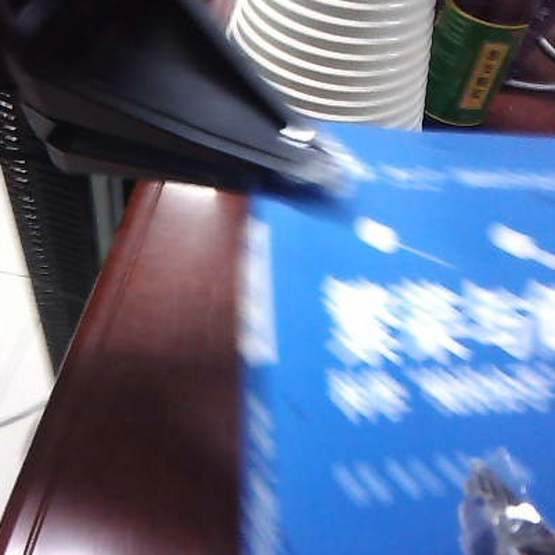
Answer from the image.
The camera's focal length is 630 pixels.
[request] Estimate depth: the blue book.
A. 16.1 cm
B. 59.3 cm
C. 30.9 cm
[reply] A.
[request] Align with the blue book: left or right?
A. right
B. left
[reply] A.
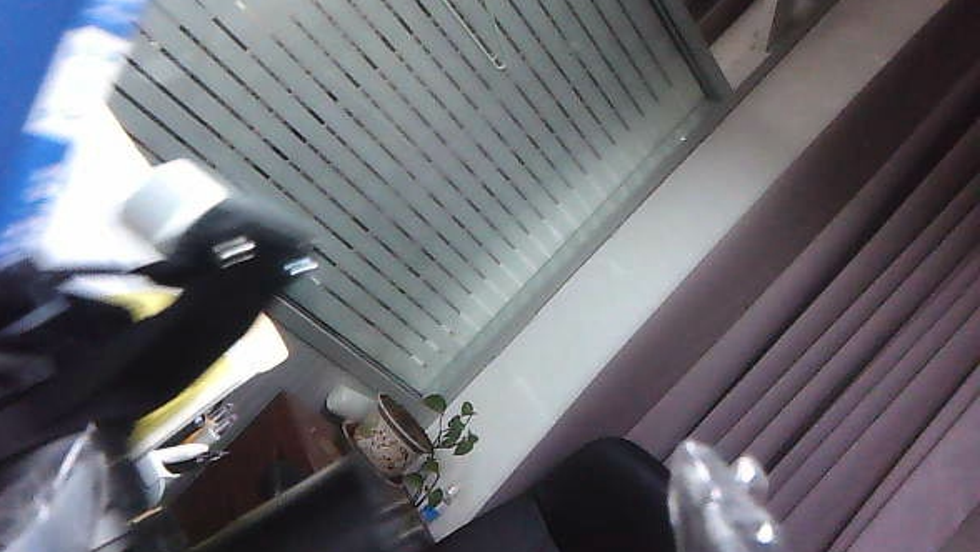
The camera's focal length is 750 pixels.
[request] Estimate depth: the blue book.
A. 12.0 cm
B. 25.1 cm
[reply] B.
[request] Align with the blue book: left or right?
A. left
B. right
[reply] A.
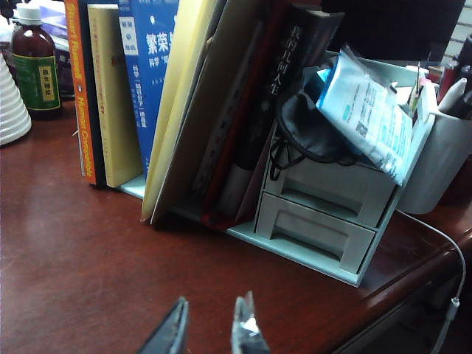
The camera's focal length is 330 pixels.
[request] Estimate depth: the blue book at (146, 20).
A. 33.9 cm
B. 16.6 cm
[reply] A.
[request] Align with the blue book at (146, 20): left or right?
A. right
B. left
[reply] B.
